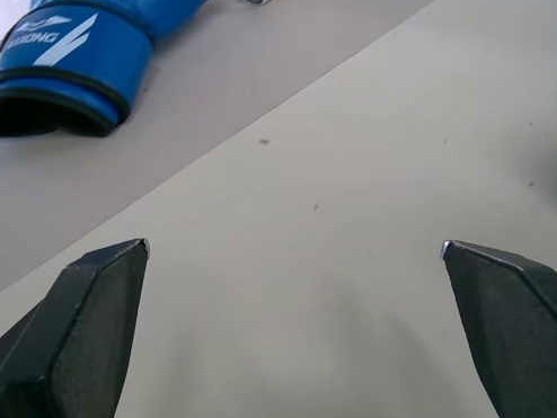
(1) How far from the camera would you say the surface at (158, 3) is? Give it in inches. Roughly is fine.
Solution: 11 in.
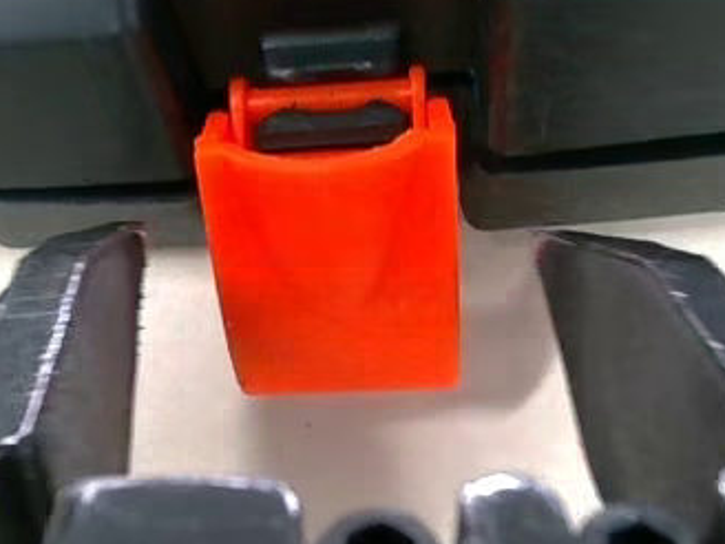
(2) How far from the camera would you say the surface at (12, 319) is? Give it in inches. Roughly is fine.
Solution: 3 in.
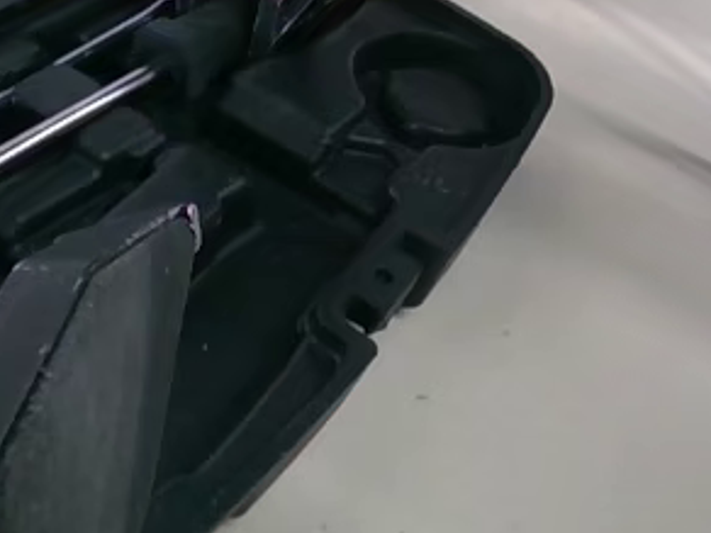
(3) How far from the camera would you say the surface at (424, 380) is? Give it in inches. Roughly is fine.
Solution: 9 in.
